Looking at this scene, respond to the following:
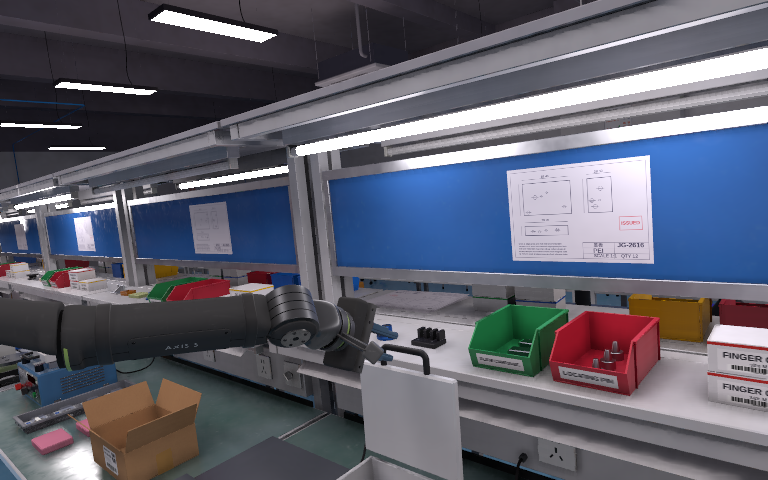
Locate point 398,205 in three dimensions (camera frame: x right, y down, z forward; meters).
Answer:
(0.040, -0.096, 1.348)

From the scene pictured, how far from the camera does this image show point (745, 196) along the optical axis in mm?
841

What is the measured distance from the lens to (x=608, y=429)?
2.632 feet

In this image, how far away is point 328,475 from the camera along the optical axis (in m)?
1.130

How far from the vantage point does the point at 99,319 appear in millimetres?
565

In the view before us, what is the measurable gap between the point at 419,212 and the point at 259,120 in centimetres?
47.7

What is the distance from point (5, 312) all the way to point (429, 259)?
940 millimetres

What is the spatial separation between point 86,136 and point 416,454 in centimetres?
1359.8

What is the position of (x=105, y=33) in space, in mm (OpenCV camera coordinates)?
(-3764, -2791, 6561)

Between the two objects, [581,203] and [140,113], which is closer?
[581,203]

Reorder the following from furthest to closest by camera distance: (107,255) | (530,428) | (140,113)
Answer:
(140,113) → (107,255) → (530,428)

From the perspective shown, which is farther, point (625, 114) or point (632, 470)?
point (625, 114)

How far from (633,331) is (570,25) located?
0.593 m

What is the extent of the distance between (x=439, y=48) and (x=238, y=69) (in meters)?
4.419

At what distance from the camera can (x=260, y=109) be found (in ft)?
3.975

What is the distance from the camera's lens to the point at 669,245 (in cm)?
92.7

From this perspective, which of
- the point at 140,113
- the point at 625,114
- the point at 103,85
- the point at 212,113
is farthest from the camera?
the point at 212,113

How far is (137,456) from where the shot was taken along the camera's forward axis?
4.292 feet

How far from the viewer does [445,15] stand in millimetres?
8193

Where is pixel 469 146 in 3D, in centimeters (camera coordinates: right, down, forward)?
(182.2, -199.2, 1034.3)

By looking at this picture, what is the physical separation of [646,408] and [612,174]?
45.4 cm

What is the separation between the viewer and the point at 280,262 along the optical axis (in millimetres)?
1737

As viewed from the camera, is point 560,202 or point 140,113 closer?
point 560,202
